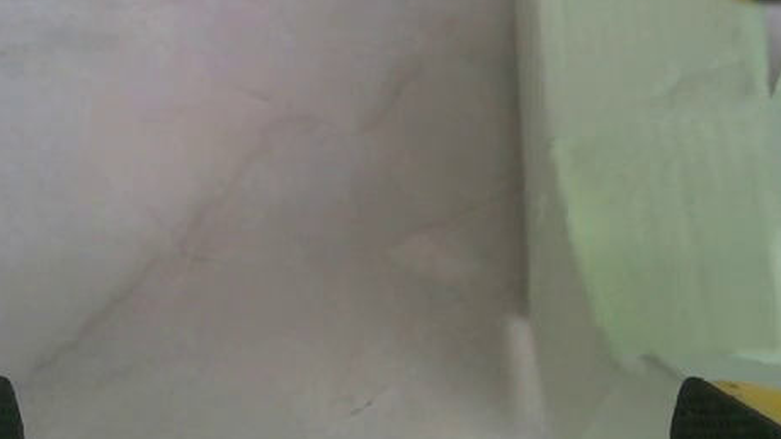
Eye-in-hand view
Prompt: Please estimate how far the paper box @ <640, 182> lies ahead of the gripper tips along its pointing axis. [centimetres] Leave out the unit.
Response: 4.9

Prompt: side-to-side offset of the paper box @ <640, 182> from fingertips
[centimetres] Leave out the unit. Count right as positive.
Response: 5.9

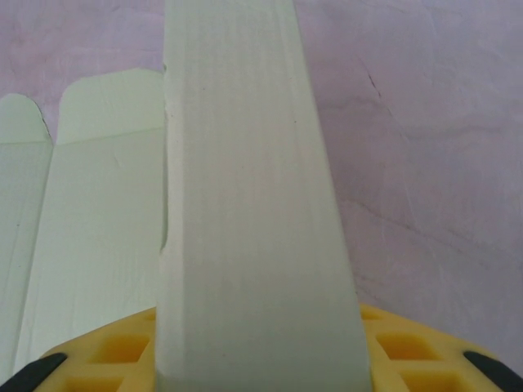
Prompt: side-to-side offset of the pale green strip @ <245, 163> from fingertips
[centimetres] Leave out the unit. Positive means right.
Response: -0.4

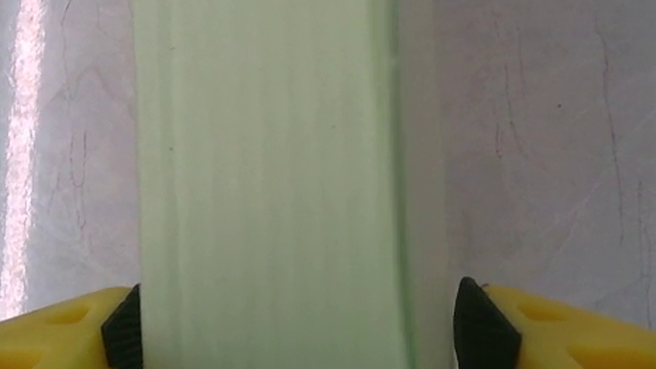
Prompt: side-to-side offset of the box @ <275, 94> from fingertips
[centimetres] Leave out the unit. Use signs: + is right.
Response: -0.4

